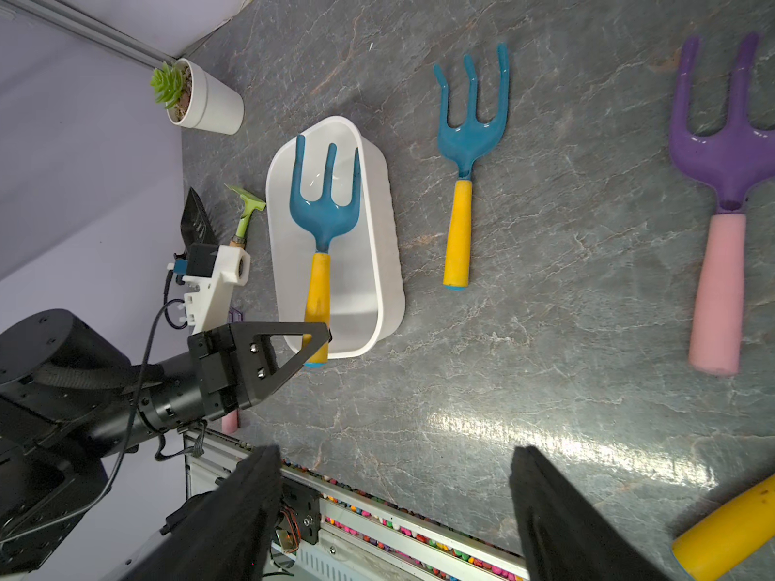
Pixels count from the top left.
Prompt: Would packing the pink handle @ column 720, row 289 away shrink the tally of items right of the gripper in the camera's view?
Response: yes

Prompt: If the gripper must avoid moving toward the pink handle, should it shift right or left in the camera image?
Response: left

